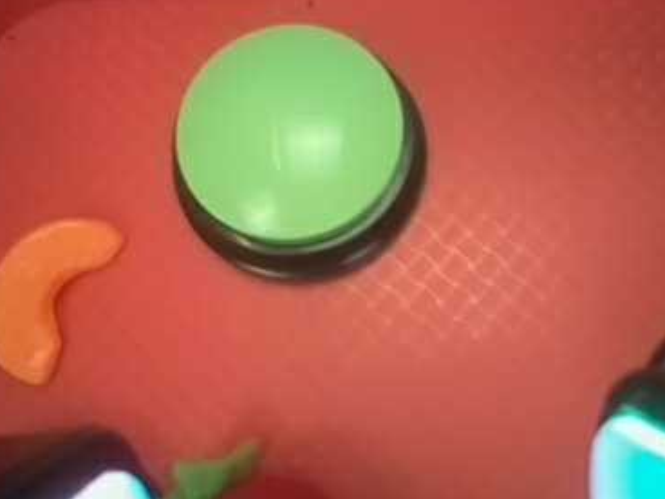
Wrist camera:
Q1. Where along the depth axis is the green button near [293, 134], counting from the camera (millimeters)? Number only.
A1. 180

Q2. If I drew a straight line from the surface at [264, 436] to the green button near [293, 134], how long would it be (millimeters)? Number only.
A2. 99

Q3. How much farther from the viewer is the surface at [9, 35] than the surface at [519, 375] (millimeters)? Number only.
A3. 42

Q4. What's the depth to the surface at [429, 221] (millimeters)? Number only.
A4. 207

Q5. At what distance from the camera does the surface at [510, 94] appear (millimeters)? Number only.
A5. 213

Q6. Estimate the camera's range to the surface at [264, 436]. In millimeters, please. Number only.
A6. 199

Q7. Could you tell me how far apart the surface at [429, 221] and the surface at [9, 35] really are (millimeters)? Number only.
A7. 180

